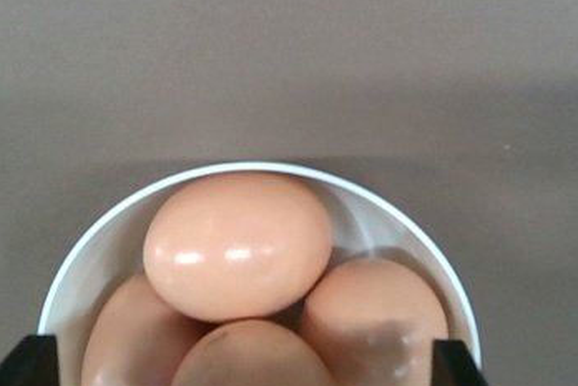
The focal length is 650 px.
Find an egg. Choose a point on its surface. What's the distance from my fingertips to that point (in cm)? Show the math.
Where the fingertips would meet: at (250, 353), depth ≈ 16.4 cm
Egg: at (240, 242), depth ≈ 16.4 cm
Ahead = object depth - fingertip depth = 16.4 - 16.4 = 0.0 cm
Right of the fingertips ≈ -0.3 cm
Down from the fingertips ≈ -2.8 cm
Distance = sqrt(ahead^2 + right^2 + down^2) = sqrt(0.0^2 + (-0.3)^2 + (-2.8)^2) = 2.8 cm
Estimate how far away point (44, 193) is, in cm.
20.8
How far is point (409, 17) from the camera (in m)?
0.197
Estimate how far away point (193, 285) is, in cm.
16.4
